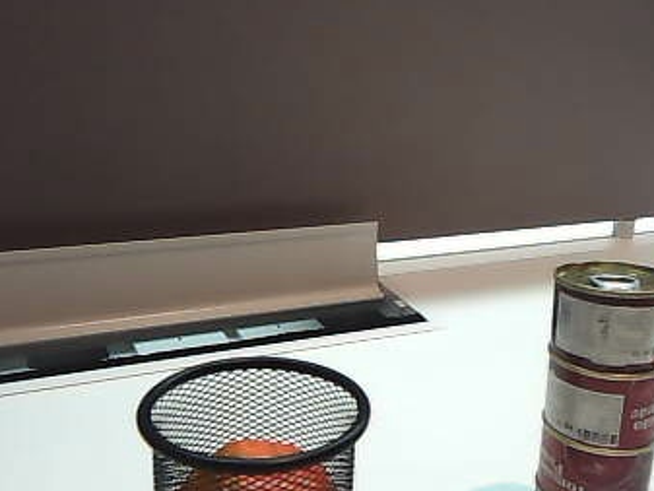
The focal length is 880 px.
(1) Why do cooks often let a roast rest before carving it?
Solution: Resting helps the meat hold on to its juices when it is cut.
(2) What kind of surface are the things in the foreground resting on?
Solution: A white tabletop
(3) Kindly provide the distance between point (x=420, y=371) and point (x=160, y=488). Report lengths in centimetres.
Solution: 28.5
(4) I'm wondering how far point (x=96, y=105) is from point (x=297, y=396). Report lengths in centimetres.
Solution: 36.3
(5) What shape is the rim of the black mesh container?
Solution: Round, like a ring
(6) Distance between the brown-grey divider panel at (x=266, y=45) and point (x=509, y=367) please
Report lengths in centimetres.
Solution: 31.3
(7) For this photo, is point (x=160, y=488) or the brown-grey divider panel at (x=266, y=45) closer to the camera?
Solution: point (x=160, y=488)
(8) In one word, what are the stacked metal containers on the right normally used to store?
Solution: Food
